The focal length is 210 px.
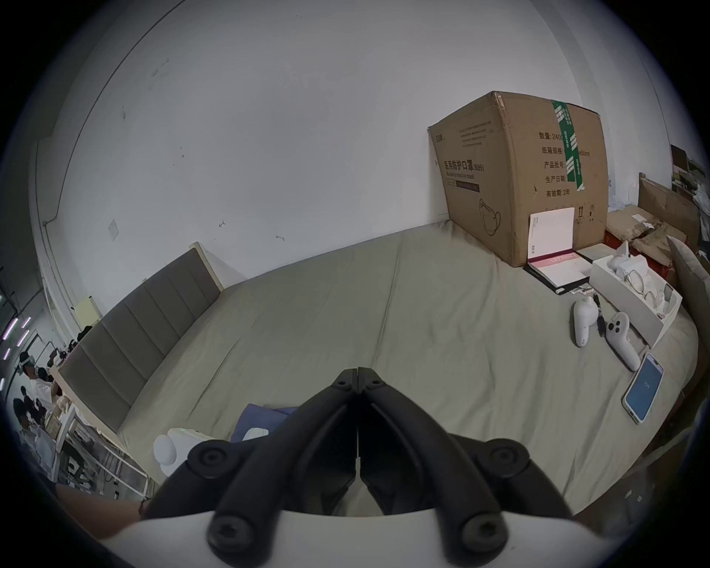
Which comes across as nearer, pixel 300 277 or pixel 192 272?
pixel 300 277

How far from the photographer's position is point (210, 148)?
2.773 feet

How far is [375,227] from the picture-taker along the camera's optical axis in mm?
1082

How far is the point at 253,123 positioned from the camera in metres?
0.80

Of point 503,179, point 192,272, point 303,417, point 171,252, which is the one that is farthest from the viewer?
point 171,252

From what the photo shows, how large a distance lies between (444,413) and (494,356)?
14.4 cm

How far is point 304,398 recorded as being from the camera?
1.217ft

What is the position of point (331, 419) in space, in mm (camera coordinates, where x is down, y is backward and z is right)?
(51, -68, -9)

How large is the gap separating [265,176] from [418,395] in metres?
1.15

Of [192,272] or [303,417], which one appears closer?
[303,417]

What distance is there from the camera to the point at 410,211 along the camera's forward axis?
40.63 inches

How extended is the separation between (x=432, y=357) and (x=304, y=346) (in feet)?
1.03

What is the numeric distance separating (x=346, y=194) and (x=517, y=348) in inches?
38.19

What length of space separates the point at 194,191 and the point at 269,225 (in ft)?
1.89

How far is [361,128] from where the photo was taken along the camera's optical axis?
83.0cm

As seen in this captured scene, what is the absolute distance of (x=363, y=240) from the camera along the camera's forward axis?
112.1 cm

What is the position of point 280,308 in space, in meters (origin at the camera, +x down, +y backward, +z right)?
(0.089, -0.735, -0.272)

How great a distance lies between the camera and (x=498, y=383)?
0.887 feet

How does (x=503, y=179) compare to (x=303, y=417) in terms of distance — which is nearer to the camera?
(x=303, y=417)

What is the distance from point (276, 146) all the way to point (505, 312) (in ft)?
3.82

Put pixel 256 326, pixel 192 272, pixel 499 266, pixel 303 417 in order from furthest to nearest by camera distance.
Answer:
pixel 192 272, pixel 256 326, pixel 499 266, pixel 303 417

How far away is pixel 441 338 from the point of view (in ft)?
1.31

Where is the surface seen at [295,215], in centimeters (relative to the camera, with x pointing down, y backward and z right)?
(-37.2, -105.9, -31.8)
